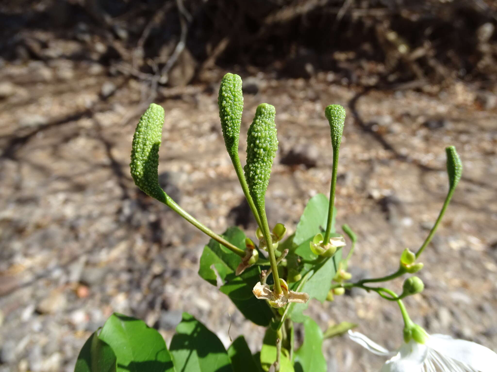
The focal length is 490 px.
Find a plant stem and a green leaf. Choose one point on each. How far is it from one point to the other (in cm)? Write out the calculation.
Plant stem: at (331, 196), depth ≈ 14.2 cm
Green leaf: at (231, 280), depth ≈ 16.0 cm
Difference in the image plane ≈ 4.0 cm
Depth difference = 16.0 − 14.2 = 1.8 cm
Total distance = √(difference in the image plane² + depth difference²) = √(4.0² + 1.8²) = 4.4 cm
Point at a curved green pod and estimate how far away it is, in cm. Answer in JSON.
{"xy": [260, 151], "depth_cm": 11.8}
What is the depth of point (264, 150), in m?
0.119
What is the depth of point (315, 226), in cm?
18.3
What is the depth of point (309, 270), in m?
0.156
